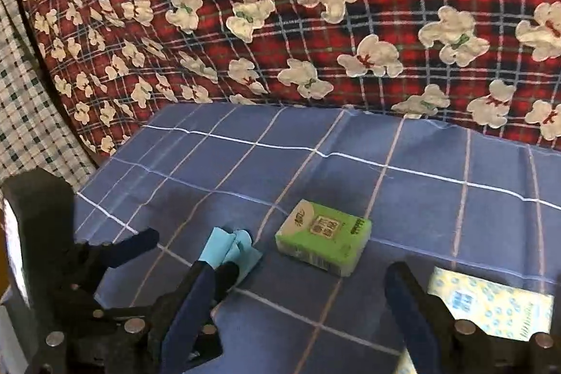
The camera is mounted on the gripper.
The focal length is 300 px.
Input: Measure the width of the green tissue pack at [324, 242] from the image. Use a full sentence.
Output: The real-world width of the green tissue pack at [324, 242] is close to 0.070 m.
Input: Where along the depth axis is the teal cloth at [229, 249], counting from the camera? Use a full sentence.
Output: Looking through the camera, the teal cloth at [229, 249] is about 0.256 m away.
Input: From the green tissue pack at [324, 242], how far is the yellow-and-blue tissue pack at [497, 309]? Use a full sentence.
Output: In the real scene, the green tissue pack at [324, 242] and the yellow-and-blue tissue pack at [497, 309] are separated by 0.140 m, point to point.
